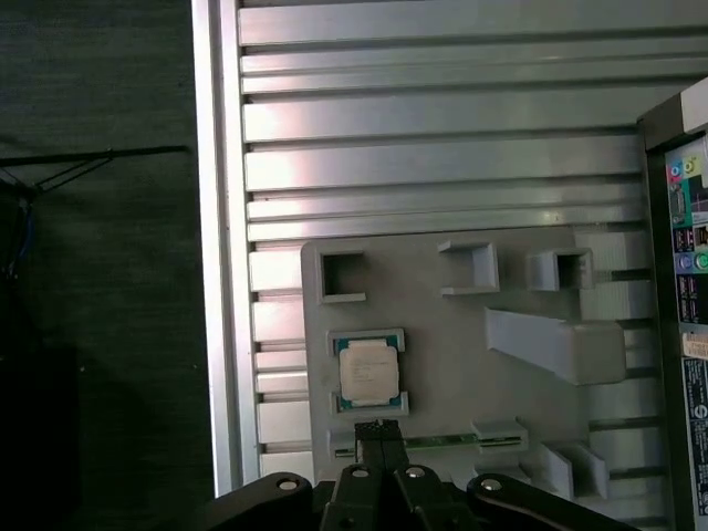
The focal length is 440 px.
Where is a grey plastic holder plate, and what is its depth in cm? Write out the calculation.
Location: (458, 382)
Edge pixels: (436, 233), (450, 433)
Apparent size = sqrt((450 - 436)^2 + (433 - 233)^2) = 200 px
Real size: about 15.6 cm
Distance from the camera = focal length * real size / apparent size = 440 * 15.6 / 200 = 34.3 cm
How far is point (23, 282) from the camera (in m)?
1.182
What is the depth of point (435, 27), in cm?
35.8
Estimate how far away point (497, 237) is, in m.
0.347
